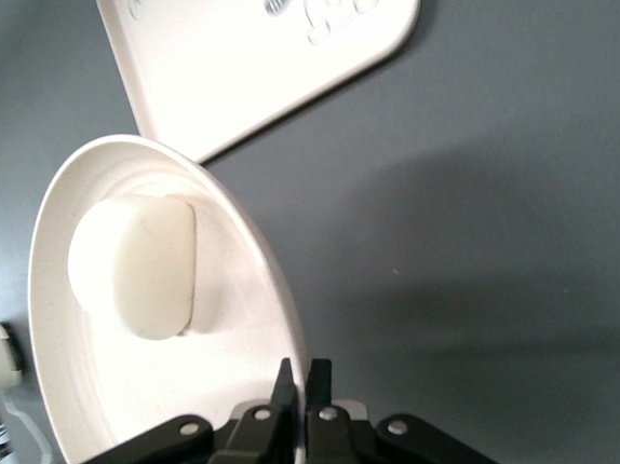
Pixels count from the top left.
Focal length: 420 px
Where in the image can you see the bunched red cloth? I don't see a bunched red cloth.
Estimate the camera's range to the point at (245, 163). 364 mm
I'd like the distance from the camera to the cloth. No cloth in view, so I can't say.
